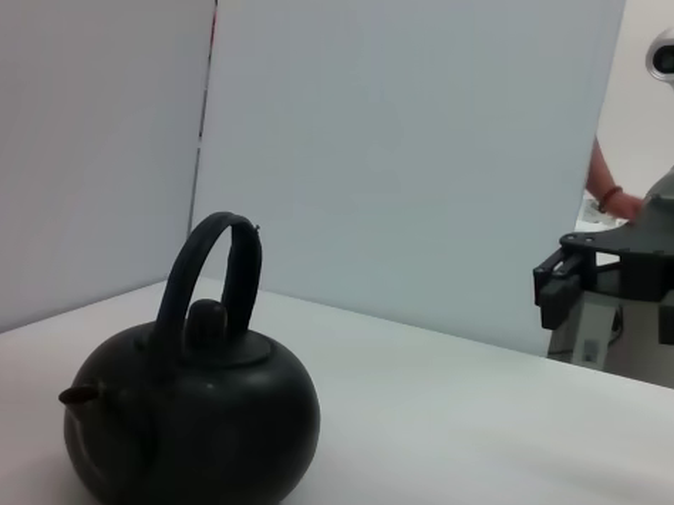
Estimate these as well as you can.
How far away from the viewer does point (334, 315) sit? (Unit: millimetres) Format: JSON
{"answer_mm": 860}
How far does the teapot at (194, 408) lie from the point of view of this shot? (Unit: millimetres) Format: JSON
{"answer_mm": 404}
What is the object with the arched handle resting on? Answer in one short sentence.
It is resting on a white tabletop.
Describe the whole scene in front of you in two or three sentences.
A dark, rounded pot with a tall arched handle and a short spout sits at the left on a white surface, with plain pale panels standing behind it. At the right edge is part of a robot arm with a dark gripper. Behind the panel on the right, part of a person's arm with a band at the wrist is visible.
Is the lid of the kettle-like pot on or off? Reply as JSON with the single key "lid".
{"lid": "on"}
